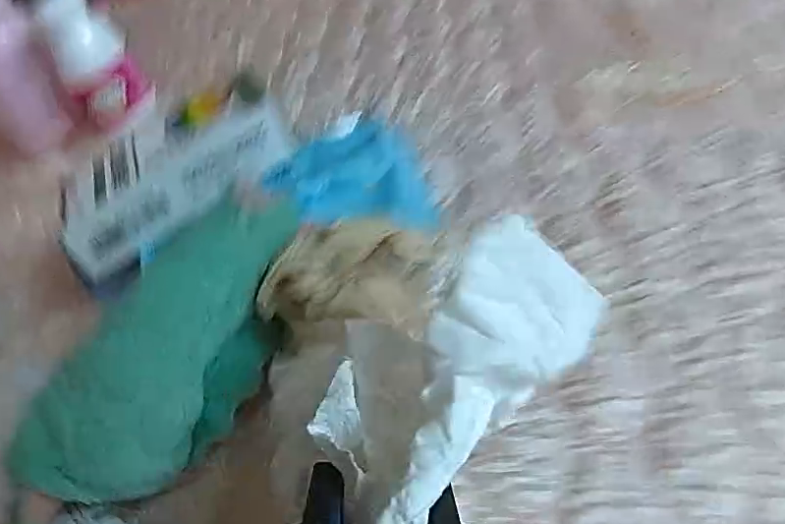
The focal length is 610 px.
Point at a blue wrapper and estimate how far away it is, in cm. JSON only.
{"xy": [355, 173], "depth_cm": 21.9}
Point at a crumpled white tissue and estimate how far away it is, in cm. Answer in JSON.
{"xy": [478, 360], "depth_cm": 10.4}
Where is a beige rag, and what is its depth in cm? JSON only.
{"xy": [352, 270], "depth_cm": 17.7}
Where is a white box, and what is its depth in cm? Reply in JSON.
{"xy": [172, 184], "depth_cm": 22.8}
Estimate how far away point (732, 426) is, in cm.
14.7
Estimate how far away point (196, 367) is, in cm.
17.0
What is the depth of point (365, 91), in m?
0.300
